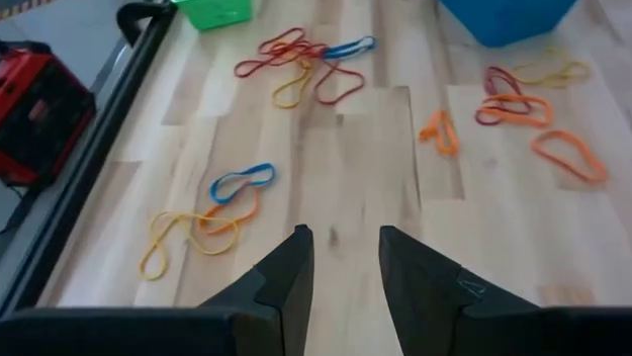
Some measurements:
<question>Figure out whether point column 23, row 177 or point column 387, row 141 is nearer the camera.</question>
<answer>In this photo, of point column 387, row 141 and point column 23, row 177, the one closer to the camera is point column 387, row 141.</answer>
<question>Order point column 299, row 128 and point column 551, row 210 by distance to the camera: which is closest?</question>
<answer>Depth-wise, of point column 299, row 128 and point column 551, row 210, the nearer is point column 551, row 210.</answer>
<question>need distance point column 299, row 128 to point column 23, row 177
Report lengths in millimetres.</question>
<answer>The Euclidean distance from point column 299, row 128 to point column 23, row 177 measures 1506 mm.</answer>
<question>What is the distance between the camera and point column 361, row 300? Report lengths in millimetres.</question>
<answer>The photo places point column 361, row 300 at a depth of 278 mm.</answer>
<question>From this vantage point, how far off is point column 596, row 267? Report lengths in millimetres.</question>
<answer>In this image, the depth of point column 596, row 267 is roughly 272 mm.</answer>
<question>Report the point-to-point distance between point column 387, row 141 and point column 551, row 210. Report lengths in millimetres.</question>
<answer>The distance from point column 387, row 141 to point column 551, row 210 is 168 mm.</answer>
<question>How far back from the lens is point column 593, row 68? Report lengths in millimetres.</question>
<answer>The depth of point column 593, row 68 is 384 mm.</answer>
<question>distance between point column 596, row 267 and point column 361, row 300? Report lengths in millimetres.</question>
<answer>The direct distance between point column 596, row 267 and point column 361, row 300 works out to 200 mm.</answer>
